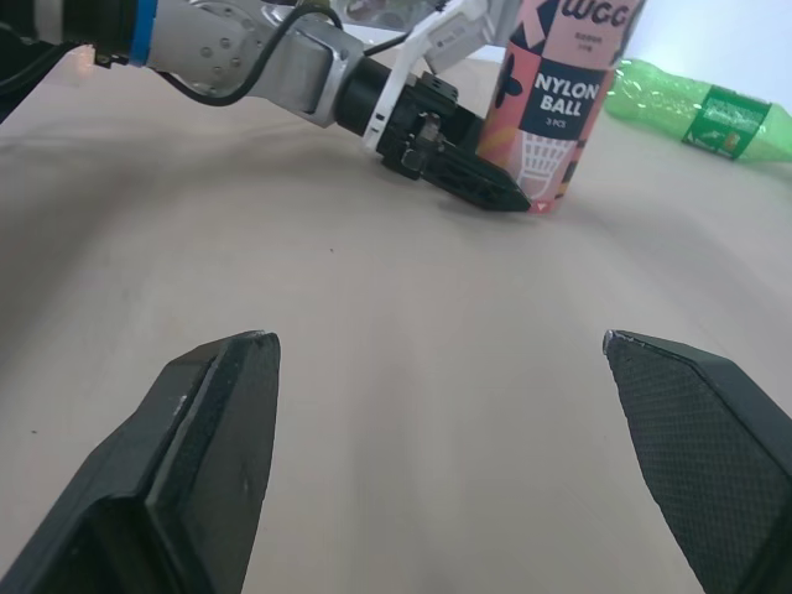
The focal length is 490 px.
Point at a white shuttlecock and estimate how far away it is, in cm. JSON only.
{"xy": [542, 154], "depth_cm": 29.9}
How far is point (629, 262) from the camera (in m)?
0.291
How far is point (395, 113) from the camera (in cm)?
30.0
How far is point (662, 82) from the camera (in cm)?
50.7
